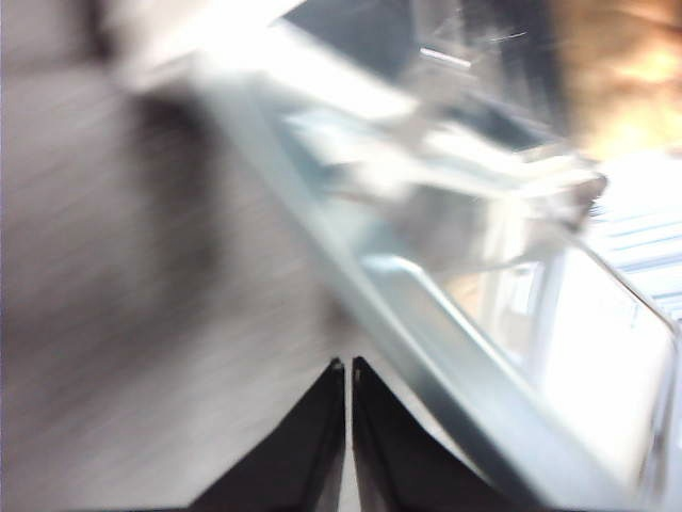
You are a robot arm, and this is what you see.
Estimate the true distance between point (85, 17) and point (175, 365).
I get 11.1 centimeters.

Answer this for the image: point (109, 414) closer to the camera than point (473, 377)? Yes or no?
Yes.

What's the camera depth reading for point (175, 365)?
Its depth is about 15.3 centimeters.

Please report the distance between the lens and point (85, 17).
Around 15.0 centimeters.

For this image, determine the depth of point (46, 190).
Maybe 13.2 centimeters.

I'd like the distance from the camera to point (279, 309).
19.4 centimeters.

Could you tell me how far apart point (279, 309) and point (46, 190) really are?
I'd say 9.1 centimeters.

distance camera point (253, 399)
Point (253, 399) sits about 17.5 centimeters away.

